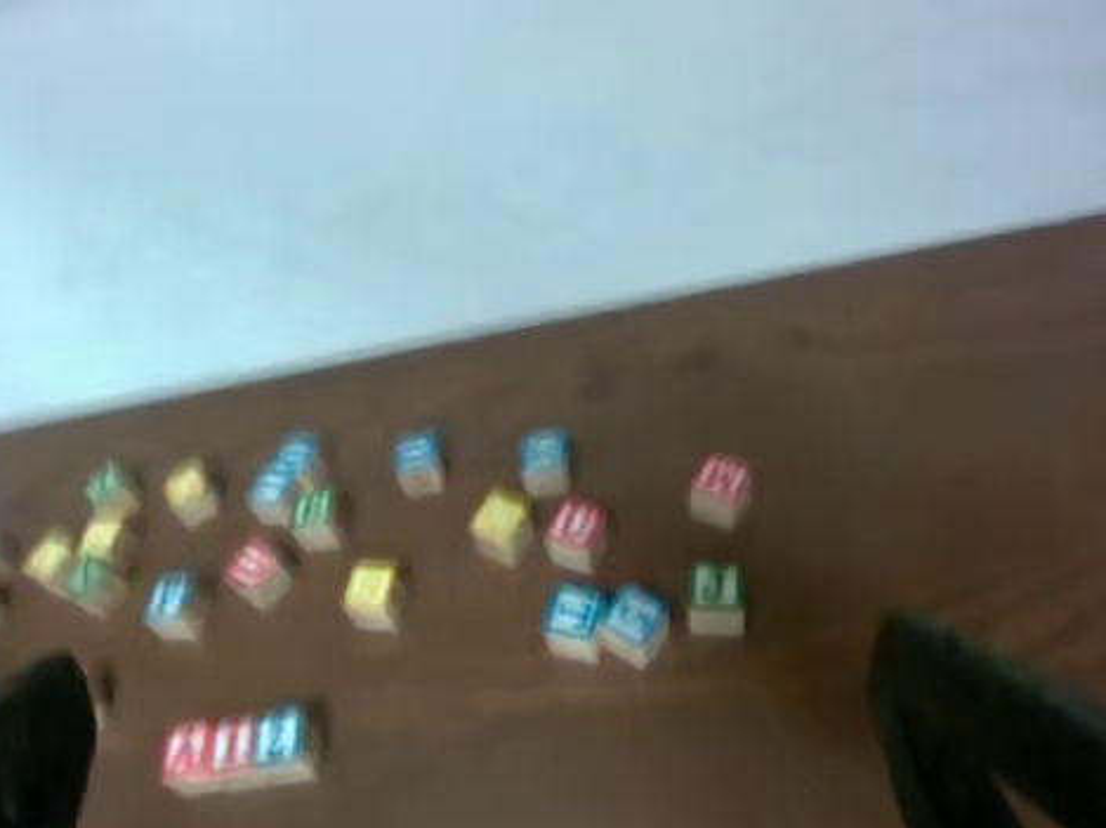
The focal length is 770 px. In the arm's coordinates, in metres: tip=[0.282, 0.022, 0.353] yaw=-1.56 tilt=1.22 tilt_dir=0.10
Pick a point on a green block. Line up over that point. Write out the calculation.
Green block: at (718, 593)
Where the gripper would land: below the image
Offset right in the image ≈ 0.075 m
Offset up in the image ≈ 0.204 m
Image right, in the arm's axes = (cos(yaw), sin(yaw)) = (cos(-1.56), sin(-1.56)) = (0.011, -1.000)
Image up, in the arm's axes = (-sin(yaw), cos(yaw)) = (1.000, 0.011)
Move = offset right · image right + offset up · image up = 0.075 · (0.011, -1.000) + 0.204 · (1.000, 0.011) = (0.205, -0.073) m
Goal = tip + move = (0.282, 0.022) + (0.205, -0.073) = (0.487, -0.051) m
Distance to move = √(0.205² + (-0.073)²) = 0.218 m
Already lined up (within 0.02 m)? 0.218 ≥ 0.02, so no
